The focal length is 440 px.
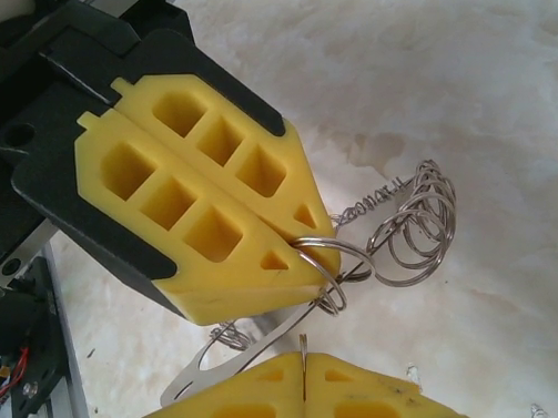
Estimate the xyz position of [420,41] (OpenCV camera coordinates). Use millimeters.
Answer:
(90, -107, 272)

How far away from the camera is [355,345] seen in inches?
8.31

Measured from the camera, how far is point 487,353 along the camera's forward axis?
0.171m

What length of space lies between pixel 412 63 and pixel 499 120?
3.12 inches

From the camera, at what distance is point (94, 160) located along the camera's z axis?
0.094 metres

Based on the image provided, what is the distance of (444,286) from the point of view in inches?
7.65

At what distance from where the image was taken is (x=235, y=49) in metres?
0.443

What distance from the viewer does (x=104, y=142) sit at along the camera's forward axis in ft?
0.312

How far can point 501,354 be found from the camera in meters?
0.167

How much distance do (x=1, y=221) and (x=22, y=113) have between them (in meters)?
0.033

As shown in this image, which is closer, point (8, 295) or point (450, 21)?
point (450, 21)

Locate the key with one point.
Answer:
[302, 344]

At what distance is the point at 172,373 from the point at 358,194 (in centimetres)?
17.1

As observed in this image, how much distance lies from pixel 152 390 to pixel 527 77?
29.7 cm

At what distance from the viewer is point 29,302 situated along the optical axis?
17.47 inches

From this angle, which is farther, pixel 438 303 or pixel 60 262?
pixel 60 262

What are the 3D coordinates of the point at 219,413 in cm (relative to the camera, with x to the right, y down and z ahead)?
(-1.0, 3.3, 7.0)

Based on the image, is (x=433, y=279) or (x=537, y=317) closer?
(x=537, y=317)
